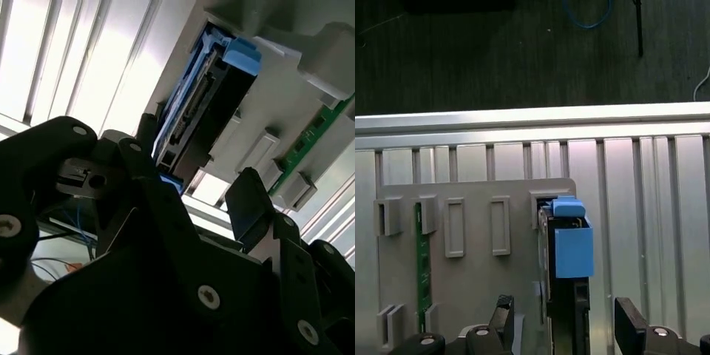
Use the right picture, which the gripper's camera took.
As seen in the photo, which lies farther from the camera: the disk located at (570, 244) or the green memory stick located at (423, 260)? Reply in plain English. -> As for the disk located at (570, 244) and the green memory stick located at (423, 260), the farther away is the green memory stick.
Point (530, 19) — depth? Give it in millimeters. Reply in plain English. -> The distance between the lens and point (530, 19) is 1139 mm.
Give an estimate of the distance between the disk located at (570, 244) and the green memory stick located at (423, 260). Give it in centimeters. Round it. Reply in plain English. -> The real-world distance between the disk located at (570, 244) and the green memory stick located at (423, 260) is approximately 19 cm.
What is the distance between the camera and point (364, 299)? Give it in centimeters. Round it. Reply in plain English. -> Point (364, 299) lies at roughly 31 cm from the camera.
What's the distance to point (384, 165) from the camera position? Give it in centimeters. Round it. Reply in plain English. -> In this image, the depth of point (384, 165) is roughly 32 cm.
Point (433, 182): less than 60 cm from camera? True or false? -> true
